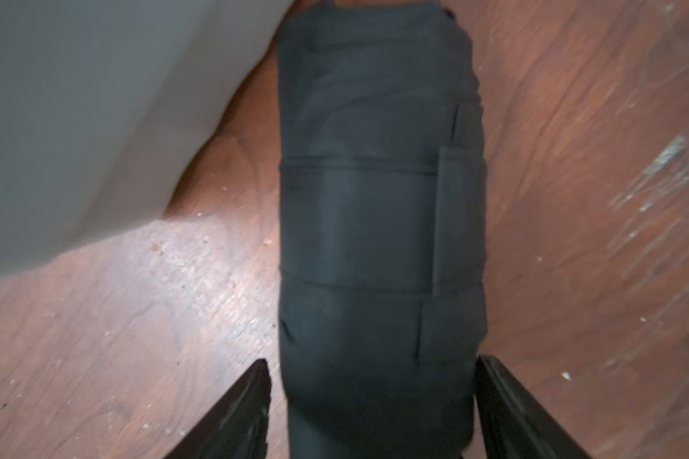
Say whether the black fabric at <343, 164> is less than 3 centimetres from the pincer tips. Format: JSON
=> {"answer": false}
